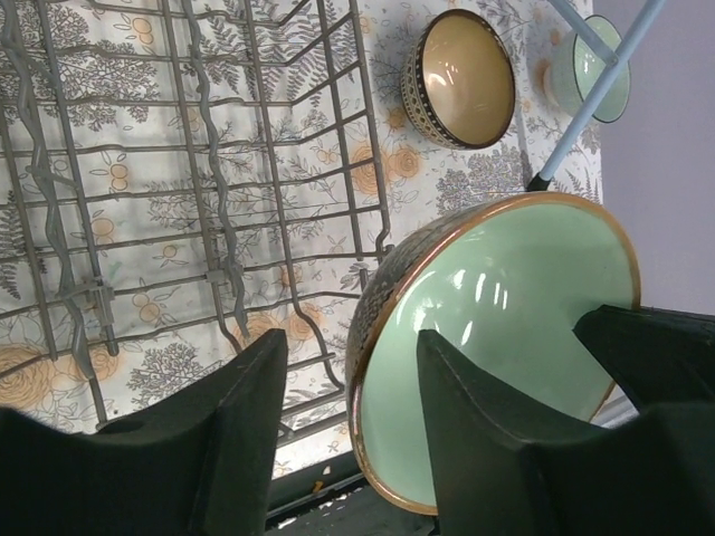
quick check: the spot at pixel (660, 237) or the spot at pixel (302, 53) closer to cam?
the spot at pixel (302, 53)
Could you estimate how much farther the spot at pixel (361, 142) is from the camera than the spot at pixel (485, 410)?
32.5cm
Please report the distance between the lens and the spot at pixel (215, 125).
33.5cm
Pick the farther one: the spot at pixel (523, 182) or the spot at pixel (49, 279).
the spot at pixel (523, 182)
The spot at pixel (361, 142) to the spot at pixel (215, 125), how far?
12.5cm
